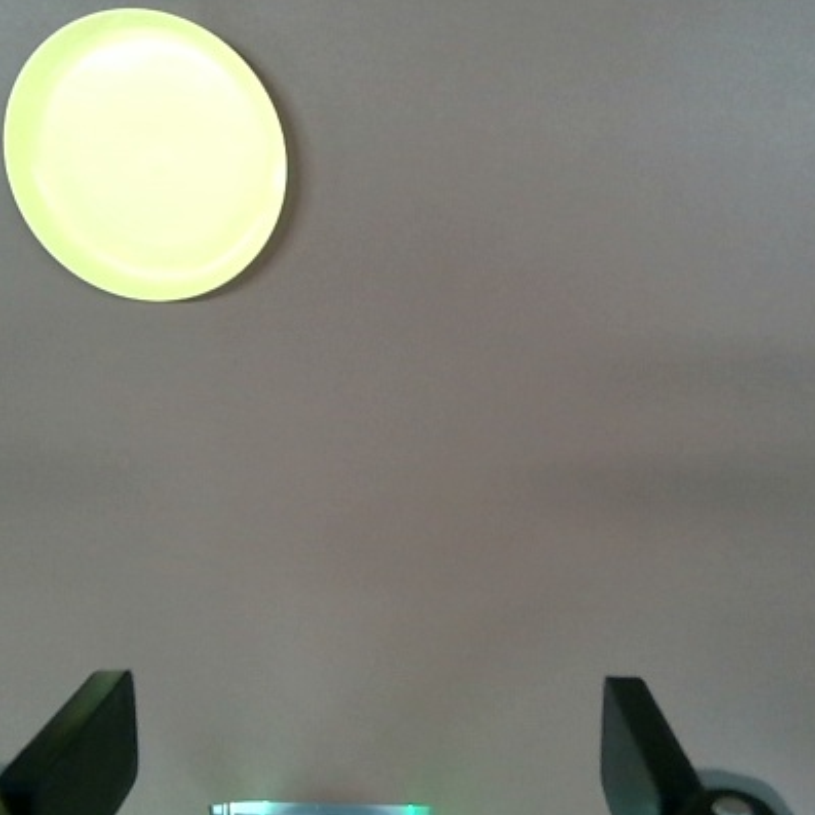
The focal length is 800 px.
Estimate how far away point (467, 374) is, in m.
0.59
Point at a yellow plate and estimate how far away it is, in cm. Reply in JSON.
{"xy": [144, 136], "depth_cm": 52.9}
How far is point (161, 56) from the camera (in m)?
0.51
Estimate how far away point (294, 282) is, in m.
0.57
